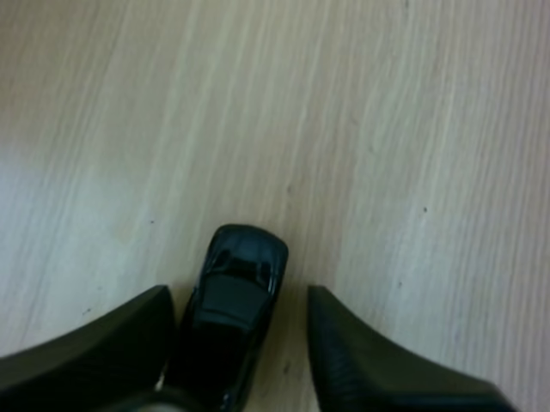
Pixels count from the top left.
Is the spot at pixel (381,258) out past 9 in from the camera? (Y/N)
N
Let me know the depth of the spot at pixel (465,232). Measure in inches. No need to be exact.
roughly 5 in
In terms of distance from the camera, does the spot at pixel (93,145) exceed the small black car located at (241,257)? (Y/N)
Y
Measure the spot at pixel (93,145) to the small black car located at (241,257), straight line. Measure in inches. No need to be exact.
roughly 3 in
